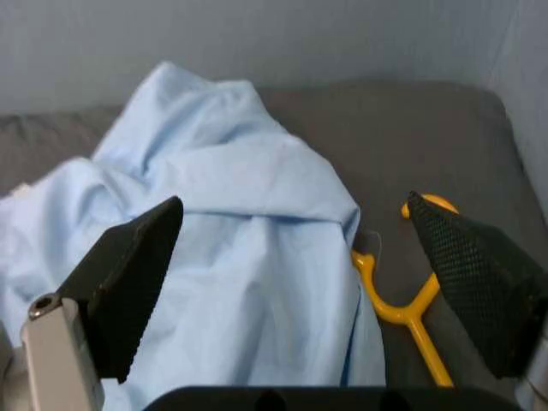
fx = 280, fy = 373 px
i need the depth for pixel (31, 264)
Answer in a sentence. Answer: It's roughly 0.282m from the lens.
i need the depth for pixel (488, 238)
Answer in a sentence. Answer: It's roughly 0.087m from the lens.
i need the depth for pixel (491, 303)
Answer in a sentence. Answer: It's roughly 0.079m from the lens.
